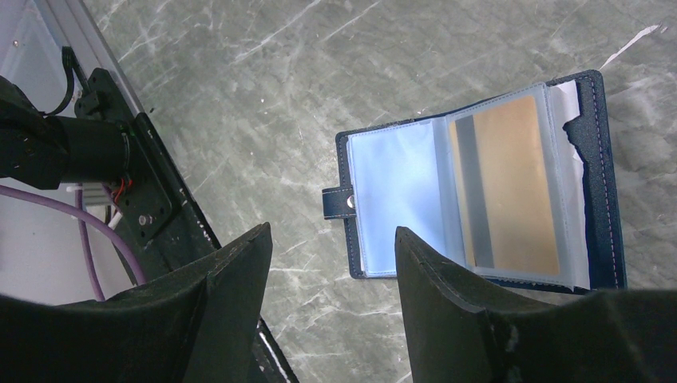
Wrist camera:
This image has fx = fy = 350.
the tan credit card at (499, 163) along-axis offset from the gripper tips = 4 cm.
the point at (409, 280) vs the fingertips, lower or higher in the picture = Lower.
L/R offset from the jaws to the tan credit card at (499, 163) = 8 cm to the right.
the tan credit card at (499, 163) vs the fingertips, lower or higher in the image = Higher.
